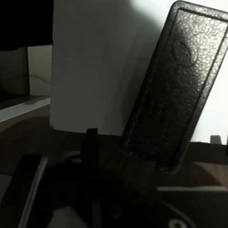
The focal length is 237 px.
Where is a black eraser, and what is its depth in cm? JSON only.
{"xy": [179, 85], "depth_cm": 18.3}
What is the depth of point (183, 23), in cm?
18.0
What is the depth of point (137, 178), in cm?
47.0
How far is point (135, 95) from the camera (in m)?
0.220
